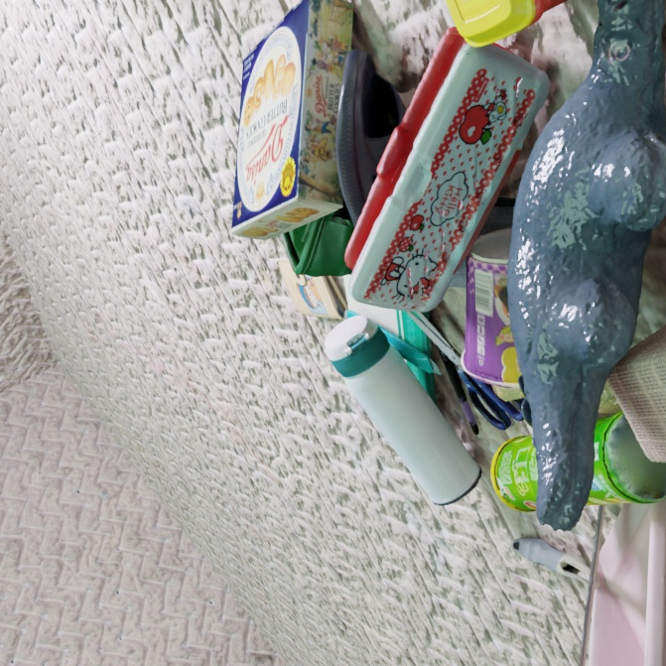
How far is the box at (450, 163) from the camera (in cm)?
64.4
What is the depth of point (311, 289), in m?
1.10
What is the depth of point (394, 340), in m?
0.97
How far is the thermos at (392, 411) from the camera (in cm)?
97.0
